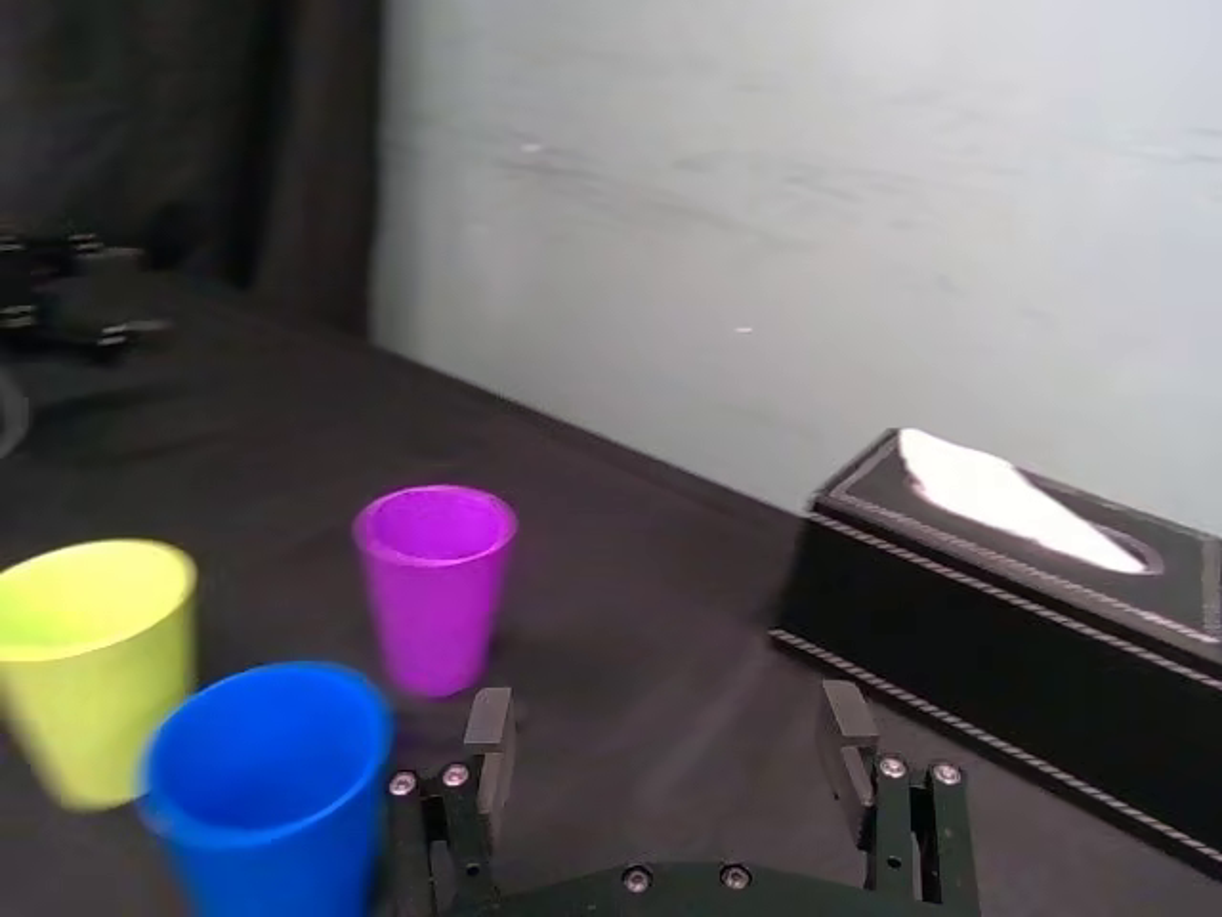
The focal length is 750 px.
How far should the jaws open to grab the purple cup seen at (436,585)?
A) 1.3 inches
B) 2.4 inches
C) 4.3 inches
B)
How far do you reckon the blue cup seen at (268,784) is from the purple cup seen at (436,585)?
A) 6.3 inches
B) 2.1 inches
C) 3.6 inches
C)
What is the length of the purple cup seen at (436,585) at its widest or tallest, whichever is longer?
A) 3.8 inches
B) 7.0 inches
A)
Find the distance between the purple cup seen at (436,585) and the camera.
A) 7.3 inches
B) 12.0 inches
B)
camera to the blue cup seen at (268,784) distance pls
A) 16.6 inches
B) 9.8 inches
B)
Estimate the camera's range to the yellow-green cup seen at (92,661).
A) 44.8 inches
B) 9.3 inches
C) 26.5 inches
D) 15.7 inches
B)
